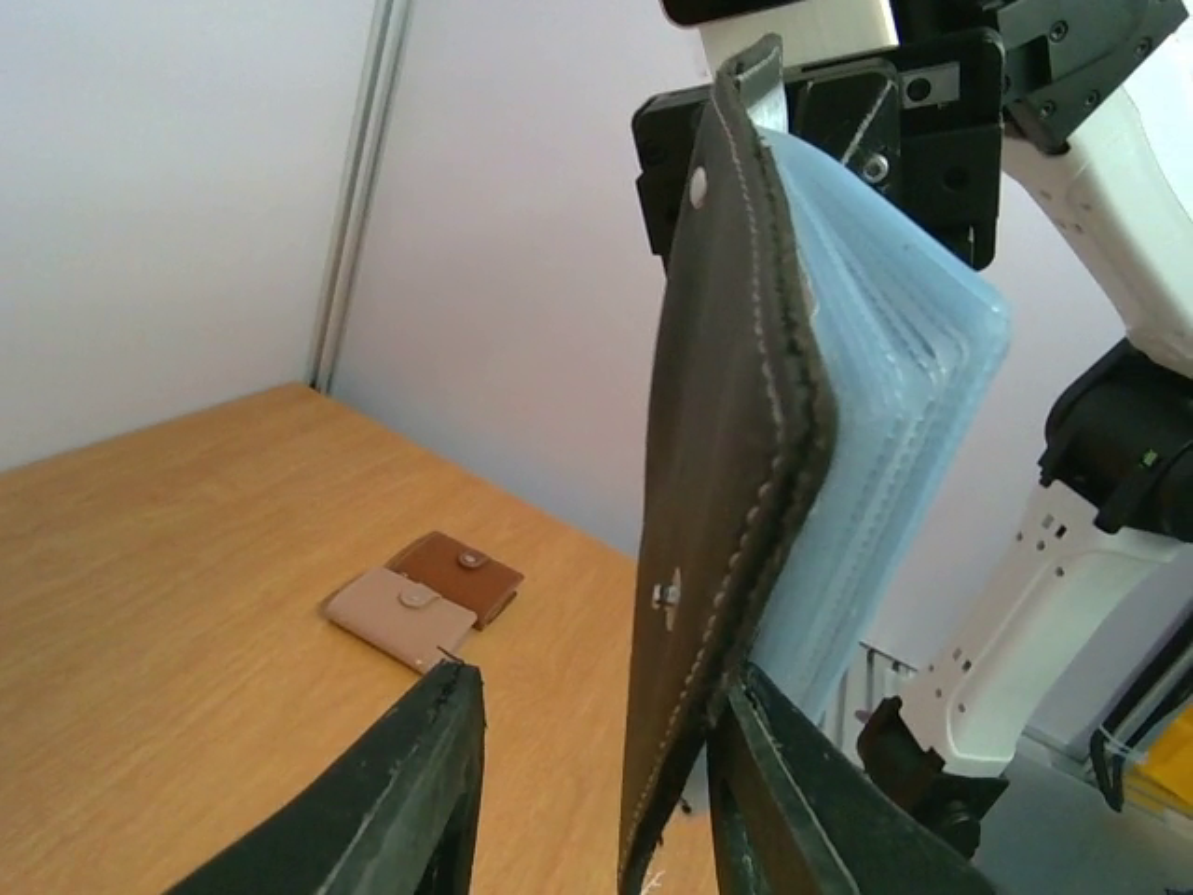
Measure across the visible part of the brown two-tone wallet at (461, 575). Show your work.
Actual span ≈ 11.1 cm
Edges: (414, 543), (506, 606)
Span in the image = sqrt((506 - 414)^2 + (606 - 543)^2) = 112 px
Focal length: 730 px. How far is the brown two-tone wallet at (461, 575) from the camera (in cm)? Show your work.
Depth = focal length * actual span / span in the image = 730 * 11.1 / 112 = 72.3 cm
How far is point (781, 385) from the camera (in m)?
0.063
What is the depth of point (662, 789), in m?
0.086
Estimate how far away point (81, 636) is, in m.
0.510
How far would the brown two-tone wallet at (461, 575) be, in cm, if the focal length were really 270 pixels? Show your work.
Depth = focal length * actual span / span in the image = 270 * 11.1 / 112 = 26.8 cm
